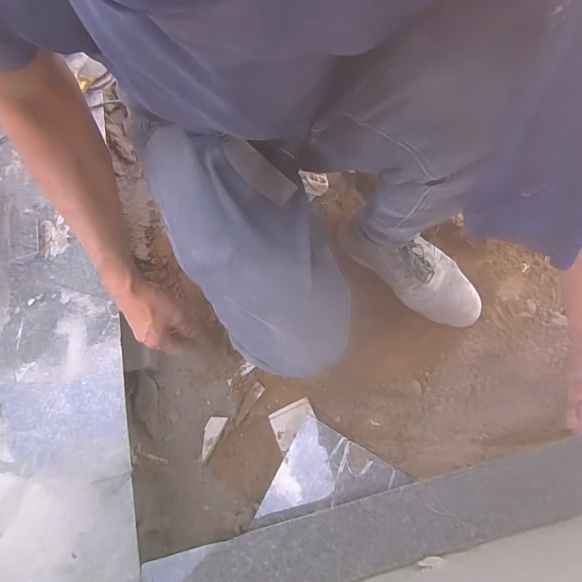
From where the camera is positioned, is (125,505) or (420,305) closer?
(125,505)

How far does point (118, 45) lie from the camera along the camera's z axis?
0.532 ft

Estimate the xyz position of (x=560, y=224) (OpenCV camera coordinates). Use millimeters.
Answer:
(197, -49, 252)

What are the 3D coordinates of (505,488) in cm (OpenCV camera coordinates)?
(29.2, 26.7, 48.3)

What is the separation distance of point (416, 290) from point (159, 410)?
0.51 metres

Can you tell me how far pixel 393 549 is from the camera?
46.3 centimetres

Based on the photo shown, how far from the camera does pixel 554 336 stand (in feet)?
2.00

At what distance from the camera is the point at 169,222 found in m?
0.41

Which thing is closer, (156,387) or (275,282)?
(275,282)

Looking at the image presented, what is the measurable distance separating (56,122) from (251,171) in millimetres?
202

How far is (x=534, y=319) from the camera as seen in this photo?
0.62 meters

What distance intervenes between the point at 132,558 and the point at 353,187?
2.378 ft

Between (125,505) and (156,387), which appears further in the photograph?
(156,387)

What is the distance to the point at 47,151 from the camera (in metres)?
0.35

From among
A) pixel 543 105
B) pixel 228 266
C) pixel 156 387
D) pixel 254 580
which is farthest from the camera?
pixel 156 387

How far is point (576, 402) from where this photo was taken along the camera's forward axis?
1.599ft

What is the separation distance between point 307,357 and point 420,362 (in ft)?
1.05

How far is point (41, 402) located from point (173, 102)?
0.49 m

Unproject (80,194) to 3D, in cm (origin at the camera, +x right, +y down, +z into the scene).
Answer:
(-23.2, -10.7, 37.7)

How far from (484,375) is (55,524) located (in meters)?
0.69

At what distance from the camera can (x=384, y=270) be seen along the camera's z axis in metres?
0.60

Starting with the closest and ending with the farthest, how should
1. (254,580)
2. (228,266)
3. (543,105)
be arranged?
(543,105)
(228,266)
(254,580)

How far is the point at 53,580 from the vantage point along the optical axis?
47.4 centimetres
